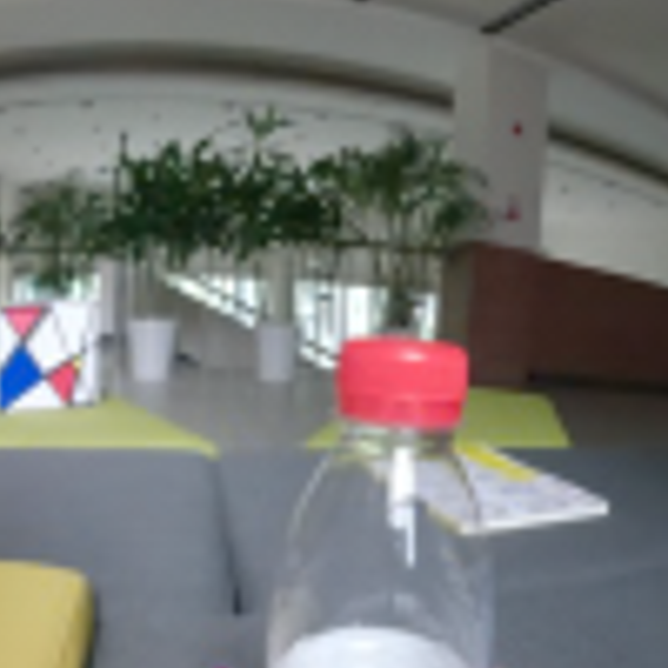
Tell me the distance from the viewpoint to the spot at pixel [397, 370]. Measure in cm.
~13.1 cm
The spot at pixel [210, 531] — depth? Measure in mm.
~557 mm
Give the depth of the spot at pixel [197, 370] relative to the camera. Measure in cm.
~448.4 cm
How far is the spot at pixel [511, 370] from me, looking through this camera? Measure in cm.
~475.8 cm
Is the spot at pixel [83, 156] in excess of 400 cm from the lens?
yes
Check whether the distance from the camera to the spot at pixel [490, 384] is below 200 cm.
no
